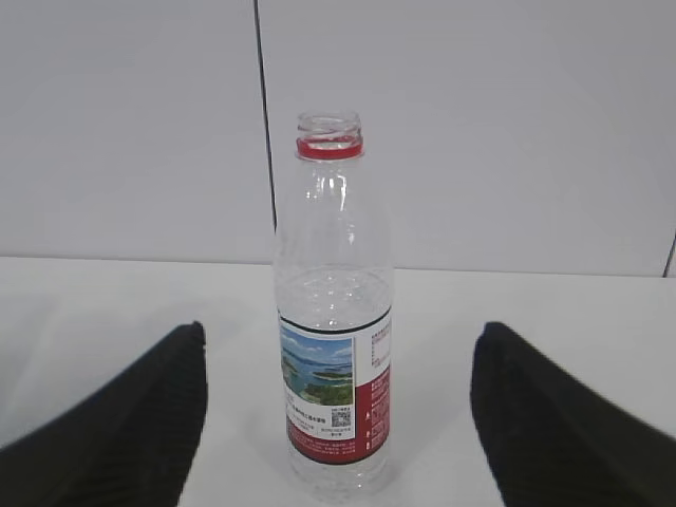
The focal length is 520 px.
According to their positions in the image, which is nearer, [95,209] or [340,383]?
[340,383]

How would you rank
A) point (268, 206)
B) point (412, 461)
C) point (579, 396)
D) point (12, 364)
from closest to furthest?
1. point (579, 396)
2. point (412, 461)
3. point (12, 364)
4. point (268, 206)

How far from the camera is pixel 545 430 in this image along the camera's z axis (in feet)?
0.270

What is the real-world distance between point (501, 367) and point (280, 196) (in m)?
0.442

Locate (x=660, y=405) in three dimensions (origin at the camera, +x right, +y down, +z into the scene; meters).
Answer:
(0.225, 0.120, 0.368)

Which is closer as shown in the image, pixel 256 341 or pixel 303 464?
pixel 303 464

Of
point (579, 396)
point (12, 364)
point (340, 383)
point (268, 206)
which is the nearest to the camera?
point (579, 396)

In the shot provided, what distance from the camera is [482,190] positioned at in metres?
0.502

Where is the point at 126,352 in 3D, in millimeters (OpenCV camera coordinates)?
(-180, 99, 438)

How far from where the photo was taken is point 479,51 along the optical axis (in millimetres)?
444

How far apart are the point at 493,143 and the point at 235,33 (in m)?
0.252

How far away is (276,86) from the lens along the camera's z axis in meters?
0.475

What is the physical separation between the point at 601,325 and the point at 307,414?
0.987ft

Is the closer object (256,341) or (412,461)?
(412,461)

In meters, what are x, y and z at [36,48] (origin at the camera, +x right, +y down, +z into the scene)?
(-0.280, -0.171, 0.481)

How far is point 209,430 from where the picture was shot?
359 mm

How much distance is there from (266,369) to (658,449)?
36.6 centimetres

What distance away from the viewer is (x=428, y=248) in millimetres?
536

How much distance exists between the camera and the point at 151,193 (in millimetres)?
540

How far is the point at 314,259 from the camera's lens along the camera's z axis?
246 mm

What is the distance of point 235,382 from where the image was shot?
0.400 meters

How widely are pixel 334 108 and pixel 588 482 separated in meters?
0.437

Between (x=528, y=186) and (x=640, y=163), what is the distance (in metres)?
0.097
